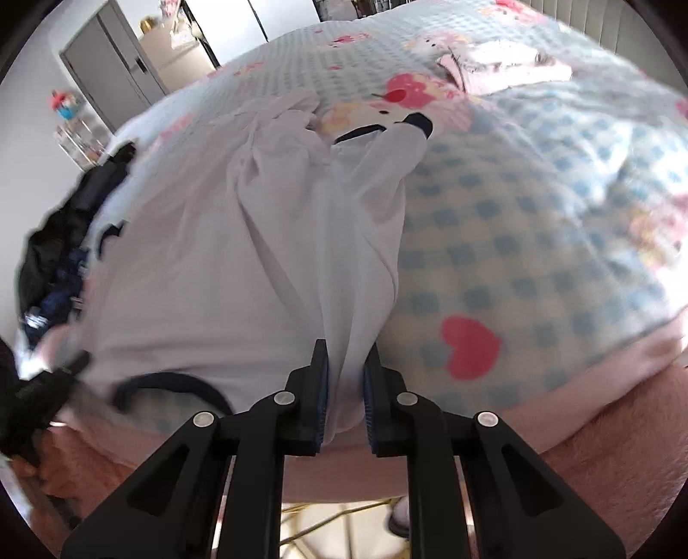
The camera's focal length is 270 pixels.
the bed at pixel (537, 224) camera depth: 0.136 metres
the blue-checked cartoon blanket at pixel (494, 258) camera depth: 0.137 metres
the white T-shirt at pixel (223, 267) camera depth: 0.184 metres
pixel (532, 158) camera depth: 0.166 metres
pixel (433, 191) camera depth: 0.174 metres
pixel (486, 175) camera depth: 0.168 metres
